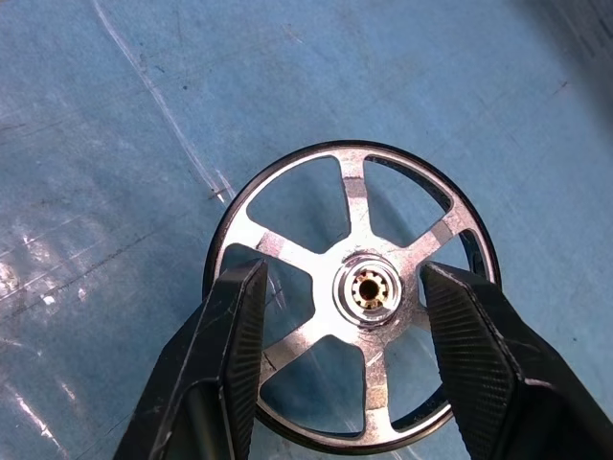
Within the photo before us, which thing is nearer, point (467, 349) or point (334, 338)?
point (467, 349)

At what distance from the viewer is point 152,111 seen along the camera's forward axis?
0.123 metres

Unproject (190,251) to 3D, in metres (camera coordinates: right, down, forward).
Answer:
(-0.033, 0.006, 0.113)

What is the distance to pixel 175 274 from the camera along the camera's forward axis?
11.0 centimetres

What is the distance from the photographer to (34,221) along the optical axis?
0.329 ft

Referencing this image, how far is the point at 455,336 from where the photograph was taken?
8.3cm

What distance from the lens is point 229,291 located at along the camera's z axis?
88 millimetres

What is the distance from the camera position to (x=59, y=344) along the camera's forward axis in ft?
0.312

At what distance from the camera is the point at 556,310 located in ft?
0.596

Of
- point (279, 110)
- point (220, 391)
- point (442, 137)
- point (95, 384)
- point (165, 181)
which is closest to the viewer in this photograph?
point (220, 391)

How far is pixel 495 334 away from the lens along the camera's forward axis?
68mm

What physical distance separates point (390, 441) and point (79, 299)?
8.9cm

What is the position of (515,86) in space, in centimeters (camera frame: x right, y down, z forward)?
(12.8, -8.7, 22.3)

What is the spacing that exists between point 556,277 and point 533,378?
0.159 metres

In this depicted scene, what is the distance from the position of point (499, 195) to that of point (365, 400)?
0.136m

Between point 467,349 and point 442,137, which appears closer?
point 467,349

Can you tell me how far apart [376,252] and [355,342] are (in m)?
0.025

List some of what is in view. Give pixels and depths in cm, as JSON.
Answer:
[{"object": "spoked rotor", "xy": [353, 298], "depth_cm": 10.3}]
